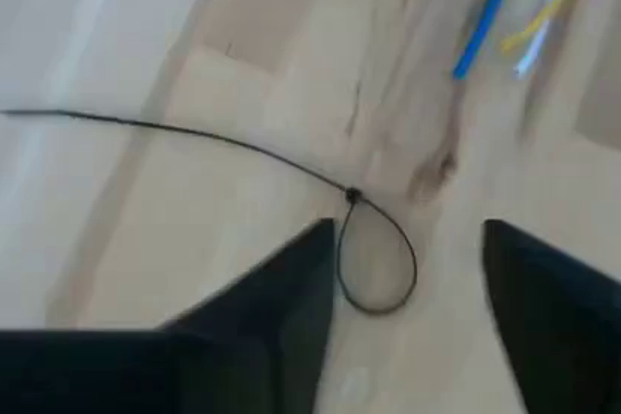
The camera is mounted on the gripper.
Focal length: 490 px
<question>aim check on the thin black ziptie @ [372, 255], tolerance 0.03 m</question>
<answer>No</answer>
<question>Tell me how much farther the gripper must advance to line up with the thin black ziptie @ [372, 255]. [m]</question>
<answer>0.096 m</answer>
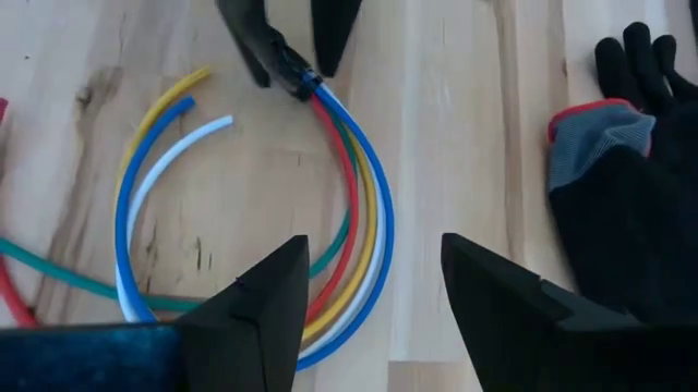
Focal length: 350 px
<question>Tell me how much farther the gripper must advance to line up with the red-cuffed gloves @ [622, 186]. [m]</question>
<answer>0.102 m</answer>
